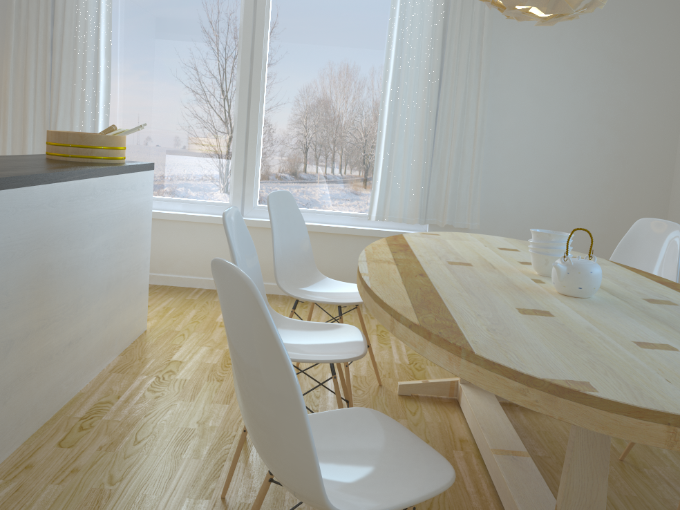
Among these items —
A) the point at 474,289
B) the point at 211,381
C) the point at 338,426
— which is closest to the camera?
the point at 338,426

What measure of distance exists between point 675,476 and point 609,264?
0.83 meters

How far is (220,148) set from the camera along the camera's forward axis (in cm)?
444

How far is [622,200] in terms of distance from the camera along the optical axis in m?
4.37

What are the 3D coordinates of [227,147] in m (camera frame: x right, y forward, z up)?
(-0.82, 4.43, 0.79)

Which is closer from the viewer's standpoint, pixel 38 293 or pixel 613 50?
pixel 38 293

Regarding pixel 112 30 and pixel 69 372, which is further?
pixel 112 30

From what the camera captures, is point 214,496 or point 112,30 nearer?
point 214,496

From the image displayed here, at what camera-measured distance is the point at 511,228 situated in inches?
174

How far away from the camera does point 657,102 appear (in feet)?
13.9

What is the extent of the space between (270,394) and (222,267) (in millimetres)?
253

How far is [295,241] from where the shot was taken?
9.57 ft

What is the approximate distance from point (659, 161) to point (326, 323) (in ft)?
10.6

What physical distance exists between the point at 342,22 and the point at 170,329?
2419mm

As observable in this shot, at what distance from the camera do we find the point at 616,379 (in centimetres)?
121

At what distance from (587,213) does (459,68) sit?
1395mm

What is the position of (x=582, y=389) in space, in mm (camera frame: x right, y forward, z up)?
(445, 1141, -245)

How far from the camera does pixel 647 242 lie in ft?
9.78

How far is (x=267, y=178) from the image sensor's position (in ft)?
14.7

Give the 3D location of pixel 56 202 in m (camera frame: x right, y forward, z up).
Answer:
(-1.05, 2.25, 0.19)

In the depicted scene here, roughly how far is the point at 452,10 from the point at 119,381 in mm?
3128

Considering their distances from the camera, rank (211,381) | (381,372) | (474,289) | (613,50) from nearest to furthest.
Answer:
(474,289), (211,381), (381,372), (613,50)

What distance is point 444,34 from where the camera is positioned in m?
4.15
